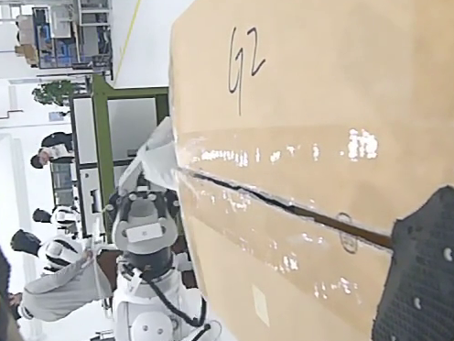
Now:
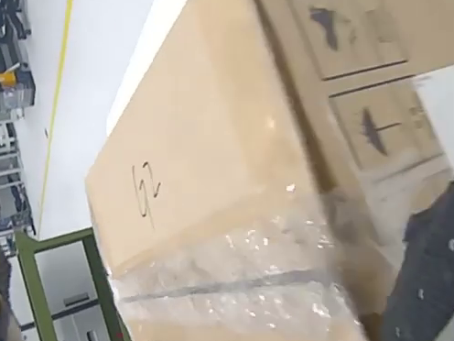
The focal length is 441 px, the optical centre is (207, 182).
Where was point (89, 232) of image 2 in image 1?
[164, 91]
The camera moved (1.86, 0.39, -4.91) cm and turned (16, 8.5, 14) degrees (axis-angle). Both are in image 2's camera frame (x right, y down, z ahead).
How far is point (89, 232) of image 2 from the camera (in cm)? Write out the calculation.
In image 1: (164, 91)
Lens distortion: small
With the camera's turn undone = (164, 91) rotated by (-16, -8.5, -14) degrees = (92, 235)
Parallax in x = 92 - 89 = 3 px, too small to triangulate
Depth by eye: about 189.7 cm
